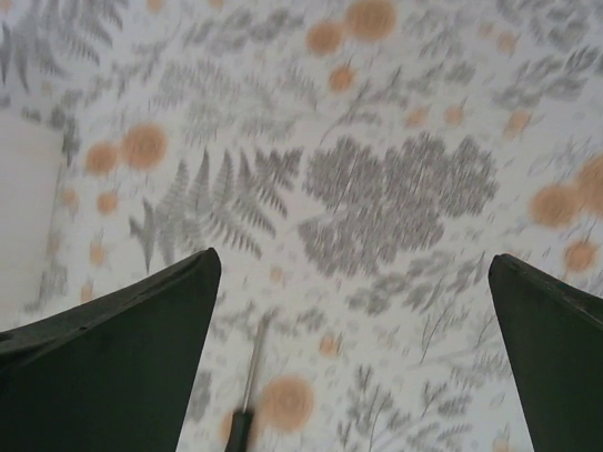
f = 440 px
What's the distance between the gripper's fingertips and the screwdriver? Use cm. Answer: 24.2 centimetres.
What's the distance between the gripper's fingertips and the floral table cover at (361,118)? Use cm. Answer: 20.9 centimetres.
